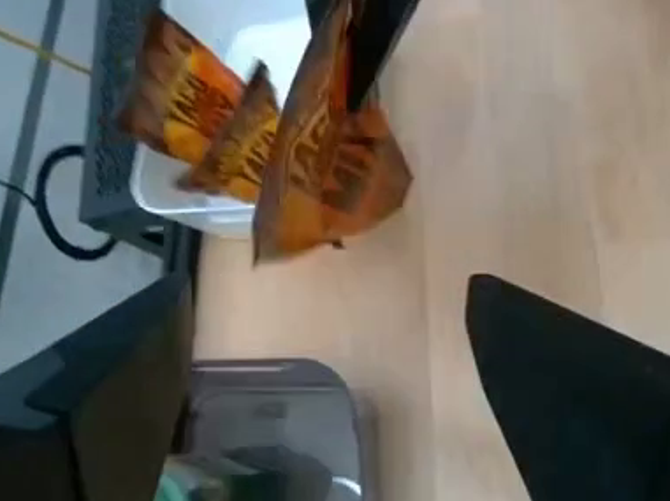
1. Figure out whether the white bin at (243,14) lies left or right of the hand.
Left
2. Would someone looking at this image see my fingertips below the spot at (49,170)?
Yes
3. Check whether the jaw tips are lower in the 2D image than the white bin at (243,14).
Yes
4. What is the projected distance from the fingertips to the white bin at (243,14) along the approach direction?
0.367m
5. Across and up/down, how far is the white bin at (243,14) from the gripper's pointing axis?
0.040m left, 0.044m up
